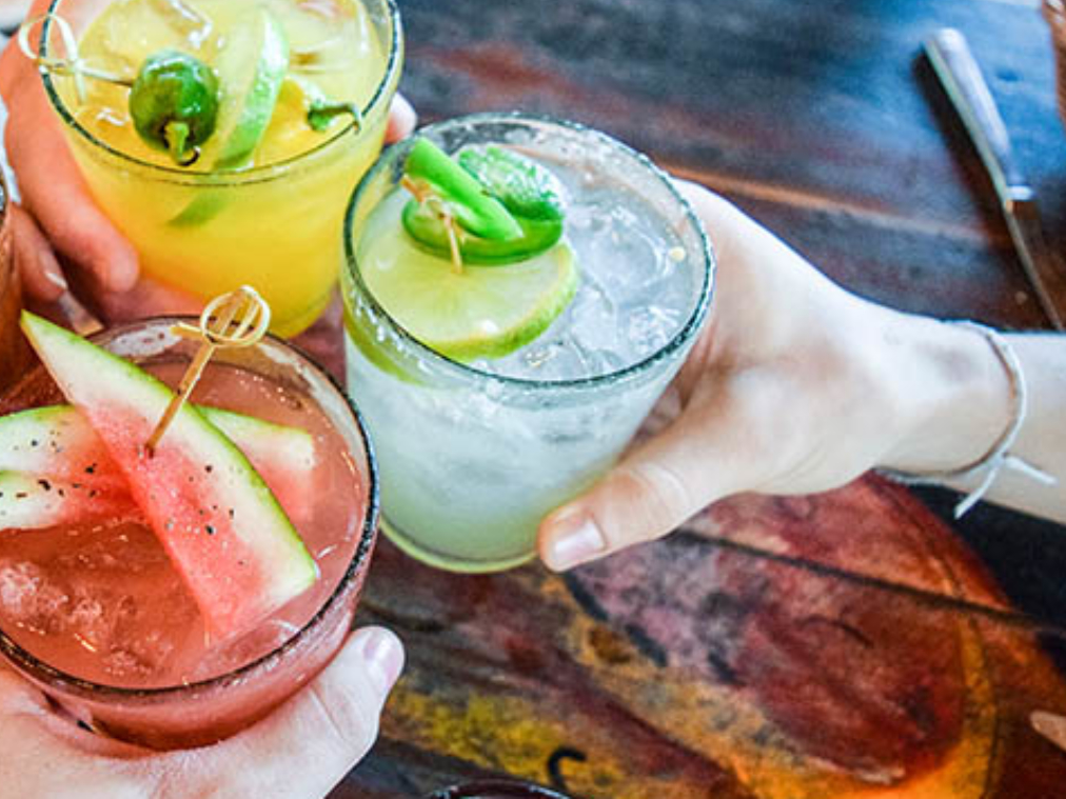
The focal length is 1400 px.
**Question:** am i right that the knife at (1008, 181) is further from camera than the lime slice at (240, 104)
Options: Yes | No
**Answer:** Yes

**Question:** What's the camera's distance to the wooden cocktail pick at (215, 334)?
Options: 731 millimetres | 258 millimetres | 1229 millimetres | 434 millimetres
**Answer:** 258 millimetres

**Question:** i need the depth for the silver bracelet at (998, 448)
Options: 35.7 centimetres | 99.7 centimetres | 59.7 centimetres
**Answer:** 35.7 centimetres

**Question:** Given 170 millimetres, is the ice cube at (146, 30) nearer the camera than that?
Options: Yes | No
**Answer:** No

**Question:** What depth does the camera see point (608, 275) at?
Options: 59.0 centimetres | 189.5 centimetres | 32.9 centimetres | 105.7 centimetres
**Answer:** 32.9 centimetres

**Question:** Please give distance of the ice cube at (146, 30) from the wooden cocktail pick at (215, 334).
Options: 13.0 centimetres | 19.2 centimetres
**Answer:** 13.0 centimetres

